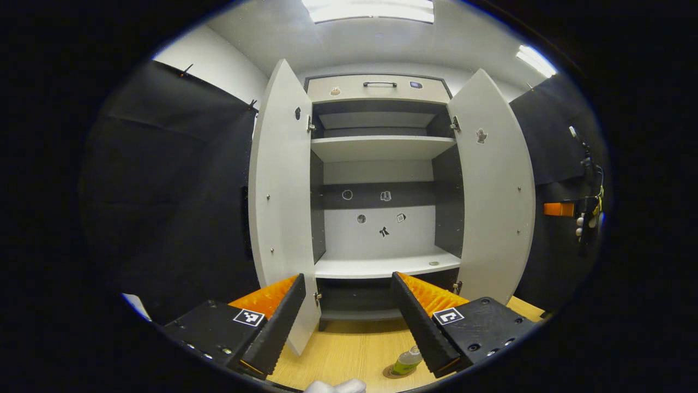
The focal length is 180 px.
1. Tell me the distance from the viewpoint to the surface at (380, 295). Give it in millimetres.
574 mm
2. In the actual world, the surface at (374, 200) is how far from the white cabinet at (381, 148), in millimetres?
244 mm
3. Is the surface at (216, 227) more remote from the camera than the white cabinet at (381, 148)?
Yep
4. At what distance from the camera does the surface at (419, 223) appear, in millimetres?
682 mm
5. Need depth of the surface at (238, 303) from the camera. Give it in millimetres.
79 mm
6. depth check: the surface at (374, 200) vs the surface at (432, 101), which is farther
The surface at (374, 200)
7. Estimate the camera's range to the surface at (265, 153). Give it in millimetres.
244 mm
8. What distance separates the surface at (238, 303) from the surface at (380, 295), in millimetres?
638 mm
